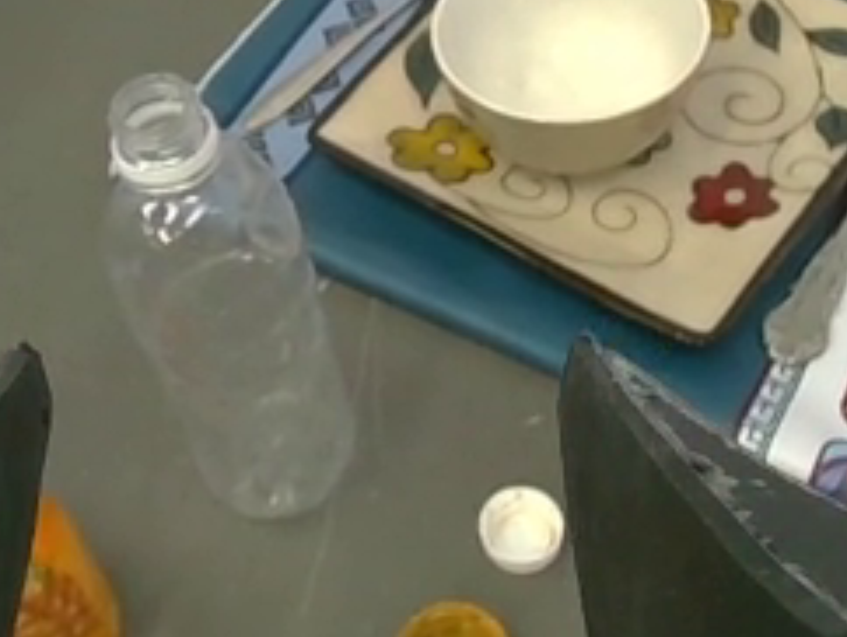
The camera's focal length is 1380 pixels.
How wide is the bottle at (x=215, y=281), so I know how far to open the claw in cm?

Looks like 6.2 centimetres.

What's the distance from my viewpoint to the bottle at (x=215, y=281) in cm?

42.0 centimetres from the camera.

What distance is the white cap at (x=519, y=526) from the camera at in cm?

Roughly 51.0 centimetres from the viewpoint.

